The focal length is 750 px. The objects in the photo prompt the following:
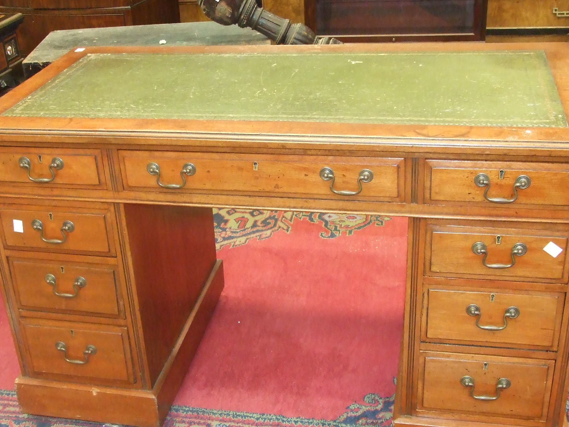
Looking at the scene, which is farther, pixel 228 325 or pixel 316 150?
pixel 228 325

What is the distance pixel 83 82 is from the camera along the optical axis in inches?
84.3

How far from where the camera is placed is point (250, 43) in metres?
3.04

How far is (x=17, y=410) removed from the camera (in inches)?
89.3

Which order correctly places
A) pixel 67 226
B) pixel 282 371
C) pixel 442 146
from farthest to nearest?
pixel 282 371 > pixel 67 226 > pixel 442 146

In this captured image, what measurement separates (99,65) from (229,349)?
3.34 feet

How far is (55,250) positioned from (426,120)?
1024 millimetres

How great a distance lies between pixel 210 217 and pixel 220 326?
1.28ft

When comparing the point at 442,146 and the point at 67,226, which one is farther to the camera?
the point at 67,226

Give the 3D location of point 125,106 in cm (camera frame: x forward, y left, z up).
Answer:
(193, 41, 28)

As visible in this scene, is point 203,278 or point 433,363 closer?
point 433,363

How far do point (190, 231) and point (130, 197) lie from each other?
2.03ft

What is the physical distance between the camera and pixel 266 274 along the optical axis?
2950 mm

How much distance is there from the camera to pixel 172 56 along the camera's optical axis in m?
2.35

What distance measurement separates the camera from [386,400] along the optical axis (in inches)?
88.9

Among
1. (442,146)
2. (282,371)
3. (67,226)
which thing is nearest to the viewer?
(442,146)

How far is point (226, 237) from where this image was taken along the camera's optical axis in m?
3.25

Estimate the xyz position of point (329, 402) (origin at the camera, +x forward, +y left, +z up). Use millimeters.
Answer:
(2264, -136, -573)

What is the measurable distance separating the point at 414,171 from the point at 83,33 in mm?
2532

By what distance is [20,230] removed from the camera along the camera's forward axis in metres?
1.98

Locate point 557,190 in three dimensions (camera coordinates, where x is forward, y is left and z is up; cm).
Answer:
(165, -59, 5)

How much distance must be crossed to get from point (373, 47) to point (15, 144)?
1098mm

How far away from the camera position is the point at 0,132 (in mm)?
1820
